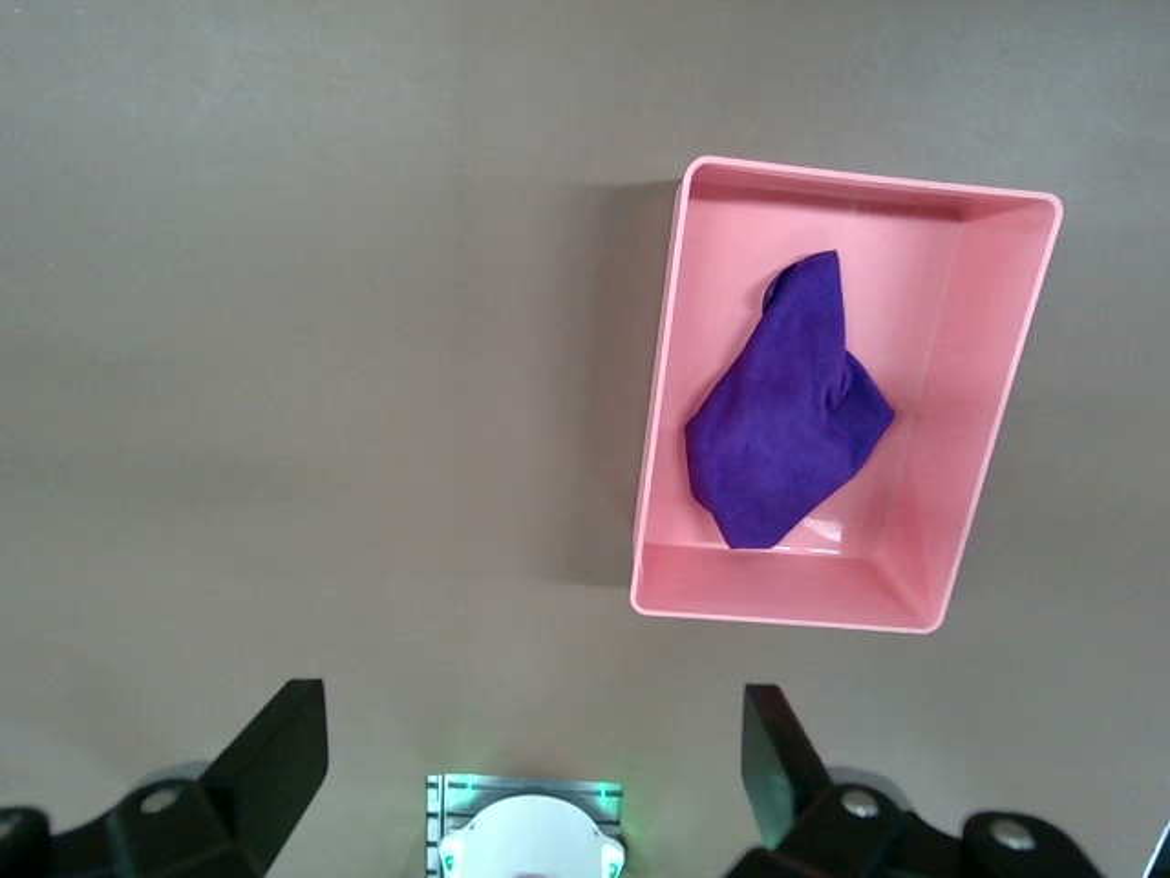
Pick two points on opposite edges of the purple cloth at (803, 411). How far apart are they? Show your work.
Real size ≈ 13.3 cm
Endpoints: (731, 368), (870, 451)
Size in pixels = √((870 - 731)² + (451 - 368)²) = 162 px
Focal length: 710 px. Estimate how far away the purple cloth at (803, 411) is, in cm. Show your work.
Depth = focal length · real size / size in pixels = 710 · 13.3 / 162 = 58.3 cm
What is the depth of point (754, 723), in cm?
13.7
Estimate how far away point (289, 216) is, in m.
0.524
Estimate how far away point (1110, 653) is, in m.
0.667
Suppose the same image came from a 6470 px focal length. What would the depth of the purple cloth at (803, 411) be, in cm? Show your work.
Depth = focal length · real size / size in pixels = 6470 · 13.3 / 162 = 531.2 cm
